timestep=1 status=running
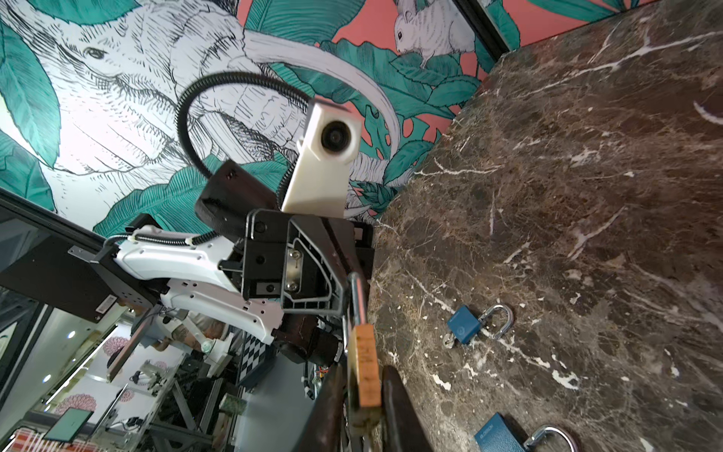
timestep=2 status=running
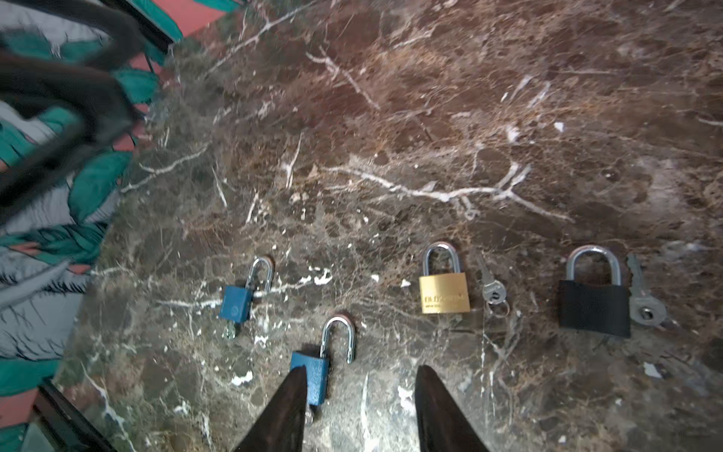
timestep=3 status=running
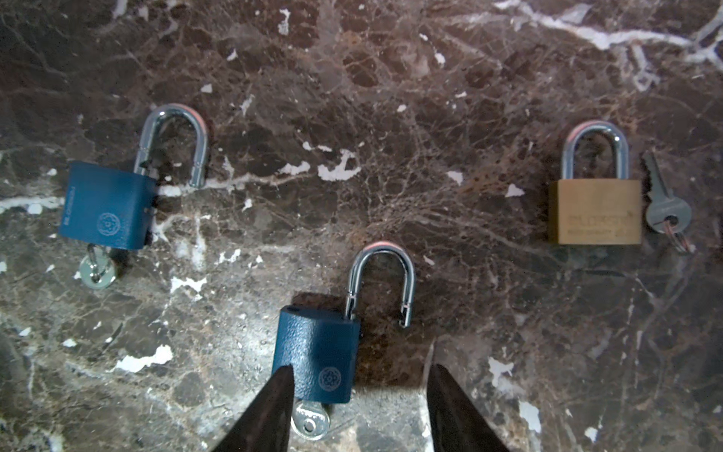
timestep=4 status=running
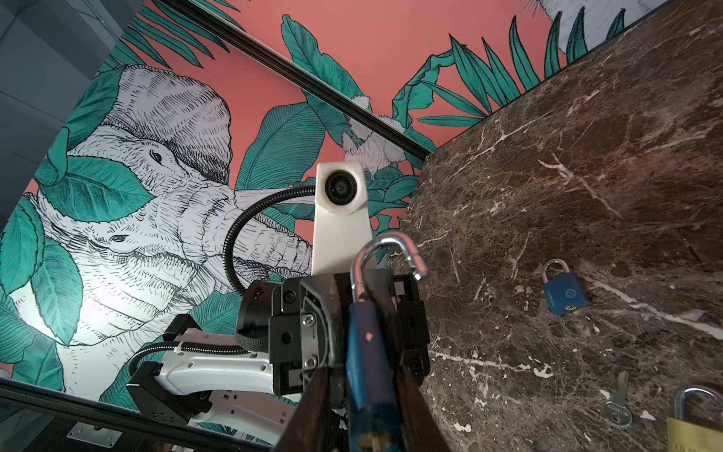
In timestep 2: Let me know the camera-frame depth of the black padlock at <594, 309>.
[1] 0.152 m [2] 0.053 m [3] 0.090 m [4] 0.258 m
[1]
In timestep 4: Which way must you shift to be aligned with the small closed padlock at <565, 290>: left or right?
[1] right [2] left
[1]
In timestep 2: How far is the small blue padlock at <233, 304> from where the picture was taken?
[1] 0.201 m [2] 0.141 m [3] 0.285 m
[3]
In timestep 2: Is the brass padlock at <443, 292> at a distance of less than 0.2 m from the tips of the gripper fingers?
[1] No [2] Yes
[2]
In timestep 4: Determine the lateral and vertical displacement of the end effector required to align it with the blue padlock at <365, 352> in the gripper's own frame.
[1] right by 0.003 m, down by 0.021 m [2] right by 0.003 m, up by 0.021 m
[2]
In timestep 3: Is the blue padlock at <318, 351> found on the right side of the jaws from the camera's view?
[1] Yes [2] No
[2]
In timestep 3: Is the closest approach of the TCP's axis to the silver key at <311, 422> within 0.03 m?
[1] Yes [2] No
[2]
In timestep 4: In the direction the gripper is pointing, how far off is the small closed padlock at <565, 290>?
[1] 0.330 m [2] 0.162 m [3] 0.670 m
[2]
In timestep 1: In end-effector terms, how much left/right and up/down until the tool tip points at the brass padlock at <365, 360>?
Right by 0.004 m, up by 0.015 m.
